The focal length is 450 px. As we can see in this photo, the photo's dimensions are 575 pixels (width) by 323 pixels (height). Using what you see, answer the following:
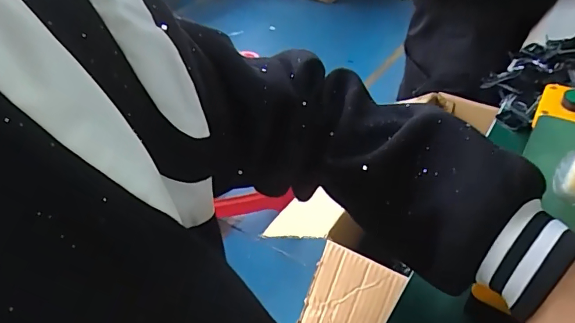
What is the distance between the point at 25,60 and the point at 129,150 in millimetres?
57

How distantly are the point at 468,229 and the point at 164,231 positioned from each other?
17.9 cm

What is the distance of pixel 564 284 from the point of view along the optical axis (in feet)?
0.785

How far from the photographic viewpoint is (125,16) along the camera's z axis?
0.679 ft

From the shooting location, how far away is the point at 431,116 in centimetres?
28.9

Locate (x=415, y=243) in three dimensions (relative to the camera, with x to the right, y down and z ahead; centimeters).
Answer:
(8.6, 5.5, 29.8)

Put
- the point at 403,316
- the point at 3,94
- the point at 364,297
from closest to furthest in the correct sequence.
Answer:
1. the point at 3,94
2. the point at 403,316
3. the point at 364,297

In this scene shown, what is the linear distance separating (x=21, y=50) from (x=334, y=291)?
533 mm

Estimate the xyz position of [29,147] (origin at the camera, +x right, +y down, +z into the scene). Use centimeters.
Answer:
(-9.9, -0.6, 18.0)

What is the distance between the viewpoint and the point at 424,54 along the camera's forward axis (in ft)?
2.903

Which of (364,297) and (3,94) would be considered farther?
(364,297)

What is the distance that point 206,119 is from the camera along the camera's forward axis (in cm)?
25.5

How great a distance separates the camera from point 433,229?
28.6 cm

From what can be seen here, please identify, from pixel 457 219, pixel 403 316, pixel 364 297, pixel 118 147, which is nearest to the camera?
pixel 118 147

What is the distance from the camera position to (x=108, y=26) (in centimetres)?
20.8

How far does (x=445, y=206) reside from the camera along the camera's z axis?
10.80 inches

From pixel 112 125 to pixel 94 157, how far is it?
0.056ft

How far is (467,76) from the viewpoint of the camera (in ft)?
2.832

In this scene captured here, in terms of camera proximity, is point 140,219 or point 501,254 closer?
point 140,219

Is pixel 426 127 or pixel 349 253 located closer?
pixel 426 127

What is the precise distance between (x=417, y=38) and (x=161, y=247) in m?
0.769

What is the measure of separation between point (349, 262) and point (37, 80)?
1.678ft

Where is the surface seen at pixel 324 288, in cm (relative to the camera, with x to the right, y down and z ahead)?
(5.4, 18.1, 64.0)
